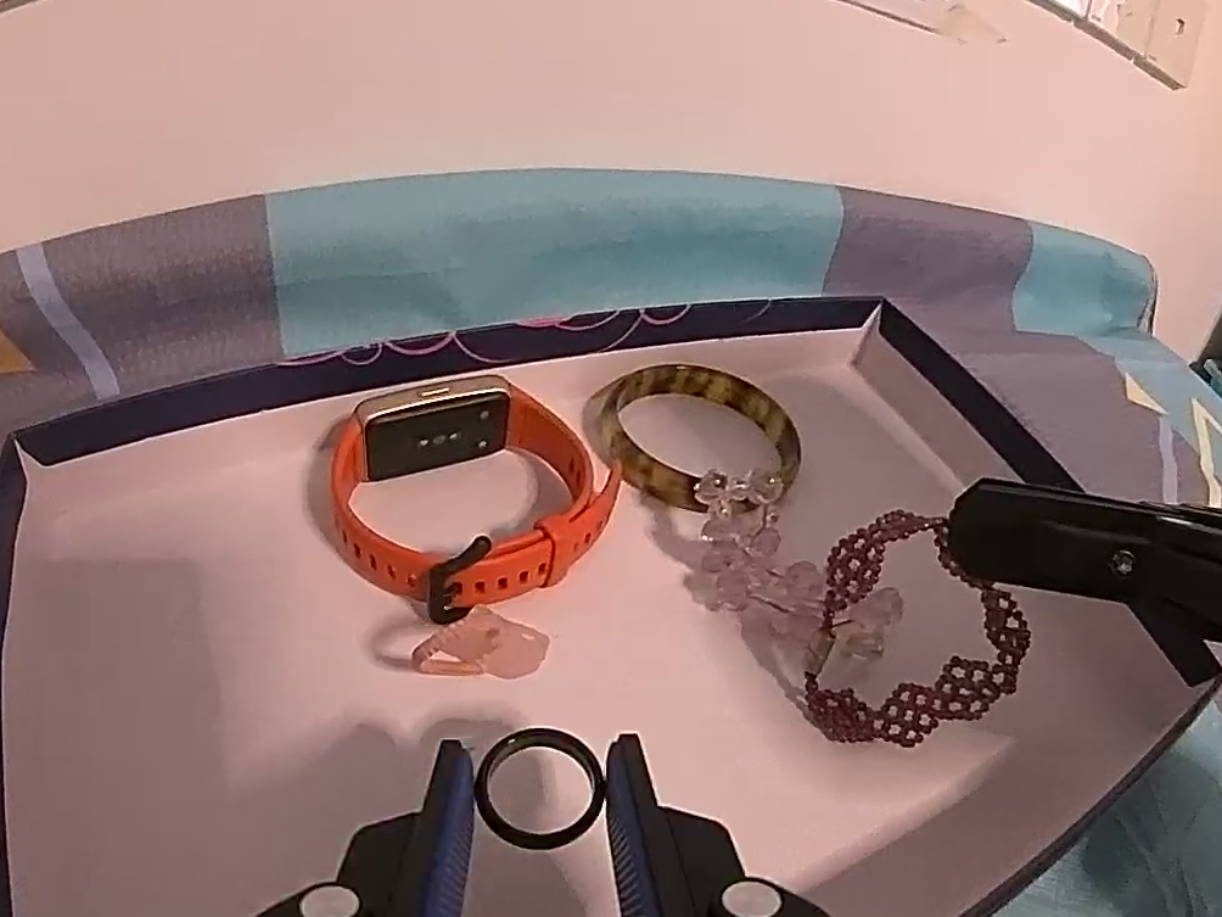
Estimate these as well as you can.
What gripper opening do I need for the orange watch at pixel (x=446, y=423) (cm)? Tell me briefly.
Around 6.7 centimetres, I'd say.
